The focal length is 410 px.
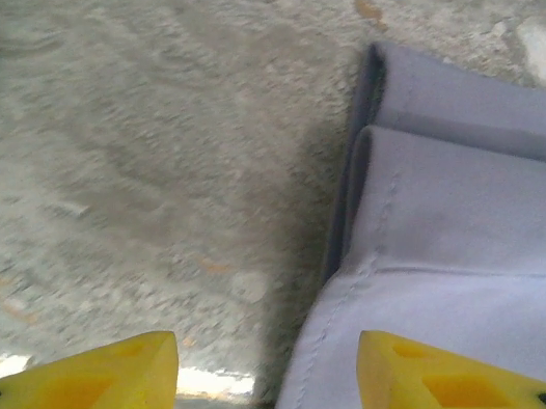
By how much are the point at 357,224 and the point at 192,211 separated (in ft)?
0.14

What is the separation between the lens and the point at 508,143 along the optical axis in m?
0.12

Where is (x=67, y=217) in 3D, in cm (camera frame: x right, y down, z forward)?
(-5.2, 0.3, 10.1)

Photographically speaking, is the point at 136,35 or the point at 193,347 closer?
the point at 136,35

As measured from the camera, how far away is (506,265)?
0.376 feet

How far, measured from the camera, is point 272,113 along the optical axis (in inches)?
4.25

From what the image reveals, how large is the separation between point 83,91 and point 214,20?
36 millimetres

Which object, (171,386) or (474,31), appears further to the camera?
(474,31)

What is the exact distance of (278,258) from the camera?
119mm

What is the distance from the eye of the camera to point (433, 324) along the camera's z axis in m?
0.13

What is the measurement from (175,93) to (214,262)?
4.6 centimetres

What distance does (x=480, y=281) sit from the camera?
0.401ft

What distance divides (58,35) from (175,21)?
2.7 centimetres

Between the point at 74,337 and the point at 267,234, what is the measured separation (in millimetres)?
60

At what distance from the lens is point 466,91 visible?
118 millimetres

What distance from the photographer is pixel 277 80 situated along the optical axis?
106 millimetres

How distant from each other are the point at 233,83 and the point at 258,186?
0.03 m

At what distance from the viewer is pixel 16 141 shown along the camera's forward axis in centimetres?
9.3

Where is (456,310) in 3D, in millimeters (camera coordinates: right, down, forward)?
(57, 33, 128)

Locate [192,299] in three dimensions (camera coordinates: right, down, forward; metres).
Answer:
(-0.023, 0.027, 0.115)
